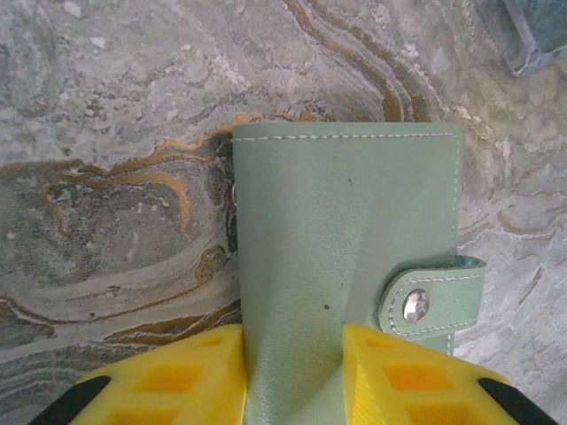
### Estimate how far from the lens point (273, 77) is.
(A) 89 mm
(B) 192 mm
(A) 89 mm

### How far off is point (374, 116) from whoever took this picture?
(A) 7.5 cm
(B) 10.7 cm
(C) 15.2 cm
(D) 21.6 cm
(B) 10.7 cm

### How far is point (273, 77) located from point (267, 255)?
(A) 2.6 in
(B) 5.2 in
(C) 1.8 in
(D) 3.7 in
(C) 1.8 in

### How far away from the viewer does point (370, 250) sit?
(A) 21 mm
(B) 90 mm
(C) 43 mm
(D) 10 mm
(B) 90 mm

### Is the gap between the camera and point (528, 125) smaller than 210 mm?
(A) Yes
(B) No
(A) Yes

